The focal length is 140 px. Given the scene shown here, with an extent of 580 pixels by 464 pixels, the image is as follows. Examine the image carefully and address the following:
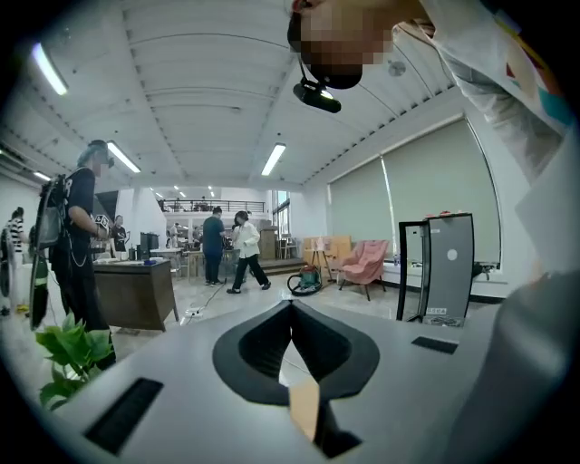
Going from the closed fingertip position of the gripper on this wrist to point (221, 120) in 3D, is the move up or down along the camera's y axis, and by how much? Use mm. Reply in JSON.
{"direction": "up", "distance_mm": 1873}

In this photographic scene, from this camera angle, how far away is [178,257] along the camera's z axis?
3131 millimetres

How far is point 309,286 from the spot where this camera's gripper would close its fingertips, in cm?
250.1

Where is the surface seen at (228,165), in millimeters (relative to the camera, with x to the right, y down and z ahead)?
(-1512, -1731, 3092)

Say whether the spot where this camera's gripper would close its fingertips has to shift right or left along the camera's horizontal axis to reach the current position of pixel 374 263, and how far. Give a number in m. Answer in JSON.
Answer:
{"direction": "right", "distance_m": 1.258}

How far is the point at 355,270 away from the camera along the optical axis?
6.453 feet

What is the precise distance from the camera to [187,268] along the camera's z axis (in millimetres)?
3322

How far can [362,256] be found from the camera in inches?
91.29

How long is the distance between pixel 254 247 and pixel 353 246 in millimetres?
2317

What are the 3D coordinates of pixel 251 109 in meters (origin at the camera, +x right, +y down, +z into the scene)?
(-0.551, -1.846, 1.574)

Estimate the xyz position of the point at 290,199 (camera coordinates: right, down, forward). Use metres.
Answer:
(0.066, -1.356, 5.361)

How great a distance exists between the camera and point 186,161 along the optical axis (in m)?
2.589

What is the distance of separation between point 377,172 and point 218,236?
3511mm

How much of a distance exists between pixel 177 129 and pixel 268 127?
5.243 ft

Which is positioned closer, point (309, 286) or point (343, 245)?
point (309, 286)

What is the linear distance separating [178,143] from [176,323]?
303.4 cm

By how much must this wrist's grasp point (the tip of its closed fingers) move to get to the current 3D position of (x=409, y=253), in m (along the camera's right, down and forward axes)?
(1.078, 0.123, 0.888)

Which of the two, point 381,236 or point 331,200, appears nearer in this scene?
point 381,236

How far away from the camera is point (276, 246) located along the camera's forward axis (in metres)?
5.096

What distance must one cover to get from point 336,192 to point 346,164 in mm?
824

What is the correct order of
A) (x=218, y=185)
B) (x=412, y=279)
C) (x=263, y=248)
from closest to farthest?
1. (x=412, y=279)
2. (x=218, y=185)
3. (x=263, y=248)

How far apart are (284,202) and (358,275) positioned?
162.38 inches

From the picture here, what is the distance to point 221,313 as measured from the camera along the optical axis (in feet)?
5.048

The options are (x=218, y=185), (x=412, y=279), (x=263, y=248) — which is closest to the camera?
(x=412, y=279)

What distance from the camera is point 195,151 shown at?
2.325 metres

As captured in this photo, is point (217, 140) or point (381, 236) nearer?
point (217, 140)

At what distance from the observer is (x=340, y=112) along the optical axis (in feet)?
5.437
